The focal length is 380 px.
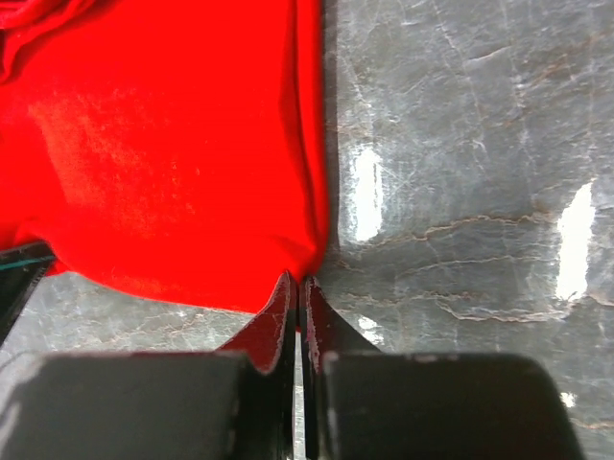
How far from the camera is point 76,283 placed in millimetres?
247

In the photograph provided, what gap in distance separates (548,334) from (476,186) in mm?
52

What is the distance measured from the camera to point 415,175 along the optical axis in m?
0.126

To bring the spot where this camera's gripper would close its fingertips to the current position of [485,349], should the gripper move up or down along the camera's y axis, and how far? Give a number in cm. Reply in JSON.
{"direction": "down", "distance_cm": 2.0}

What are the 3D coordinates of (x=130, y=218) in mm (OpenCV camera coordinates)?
(-90, -6, 194)

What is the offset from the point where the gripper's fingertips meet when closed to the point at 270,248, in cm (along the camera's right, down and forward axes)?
(-1.3, -1.3, 0.6)

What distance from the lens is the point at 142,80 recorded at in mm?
168

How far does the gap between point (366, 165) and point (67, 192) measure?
0.181 metres

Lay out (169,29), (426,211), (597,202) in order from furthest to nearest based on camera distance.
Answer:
(169,29), (426,211), (597,202)

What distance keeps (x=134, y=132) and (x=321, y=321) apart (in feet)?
0.449

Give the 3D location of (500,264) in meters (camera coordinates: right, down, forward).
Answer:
(0.062, 0.011, 0.119)

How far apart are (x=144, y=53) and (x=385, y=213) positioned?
0.415 feet

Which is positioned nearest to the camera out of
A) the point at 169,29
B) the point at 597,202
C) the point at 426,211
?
the point at 597,202

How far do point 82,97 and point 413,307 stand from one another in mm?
189

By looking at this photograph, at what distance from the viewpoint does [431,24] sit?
0.376ft

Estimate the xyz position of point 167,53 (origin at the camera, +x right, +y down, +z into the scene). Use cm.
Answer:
(-5.9, -7.6, 15.8)

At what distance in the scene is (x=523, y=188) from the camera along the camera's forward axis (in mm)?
112

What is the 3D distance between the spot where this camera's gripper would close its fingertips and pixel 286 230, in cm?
2.2

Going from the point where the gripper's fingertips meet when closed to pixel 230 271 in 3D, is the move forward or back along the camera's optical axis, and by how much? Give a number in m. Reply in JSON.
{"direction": "forward", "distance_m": 0.019}

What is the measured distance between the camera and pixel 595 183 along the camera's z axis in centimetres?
10.3

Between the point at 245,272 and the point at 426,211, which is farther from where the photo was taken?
the point at 245,272

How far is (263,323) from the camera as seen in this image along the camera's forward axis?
0.311 feet

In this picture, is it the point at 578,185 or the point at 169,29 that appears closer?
the point at 578,185

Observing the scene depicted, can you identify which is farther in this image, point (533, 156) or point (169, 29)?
point (169, 29)

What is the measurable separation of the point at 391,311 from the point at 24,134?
0.240m

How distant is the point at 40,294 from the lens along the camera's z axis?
275 mm

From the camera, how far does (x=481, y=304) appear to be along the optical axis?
0.125 m
